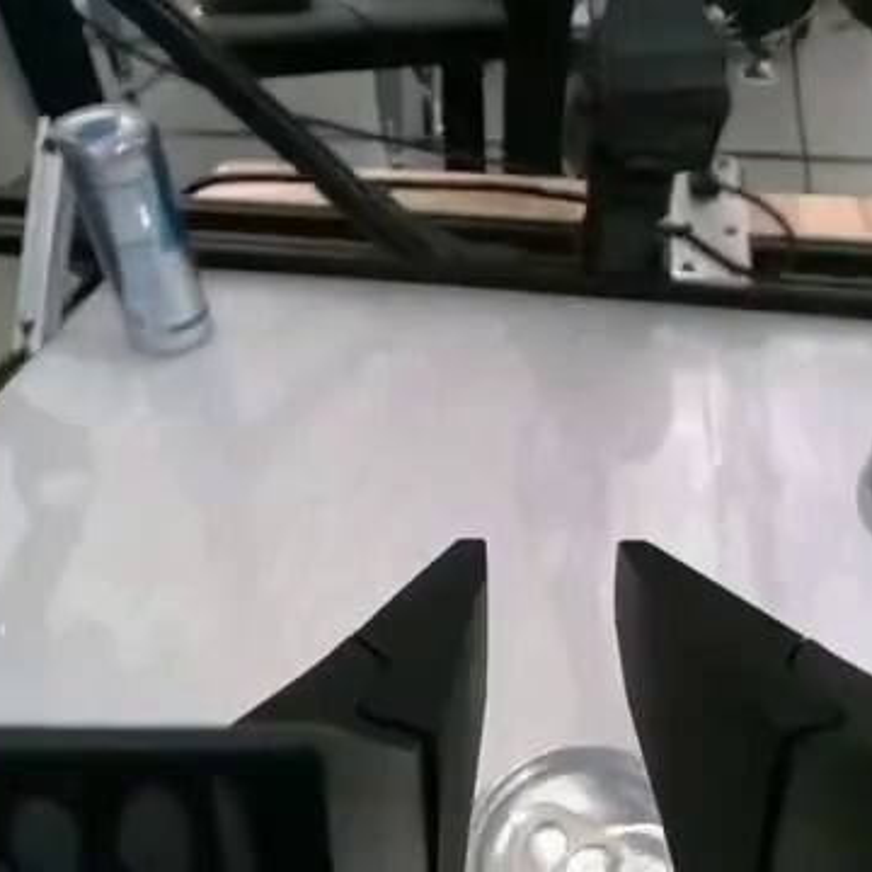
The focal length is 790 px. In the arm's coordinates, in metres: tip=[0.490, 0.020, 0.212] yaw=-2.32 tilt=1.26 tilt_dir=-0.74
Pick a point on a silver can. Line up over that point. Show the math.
Silver can: at (563, 819)
Going straight down, the gripper lands at: (538, 842)
Error right in the picture ~ 0.005 m
Error up in the picture ~ 0.005 m
Picture right, in the arm's axes = (cos(yaw), sin(yaw)) = (cos(-2.32), sin(-2.32)) = (-0.681, -0.732)
Picture up, in the arm's axes = (-sin(yaw), cos(yaw)) = (0.732, -0.681)
Move = error right * picture right + error up * picture up = 0.005 * (-0.681, -0.732) + 0.005 * (0.732, -0.681) = (0.000, -0.007) m
New position = tip + move = (0.490, 0.020) + (0.000, -0.007) = (0.490, 0.013) m
Length of the move = sqrt(0.000**2 + (-0.007)**2) = 0.007 m
Lined up before the move (within 0.02 m)? 0.007 < 0.02, so yes
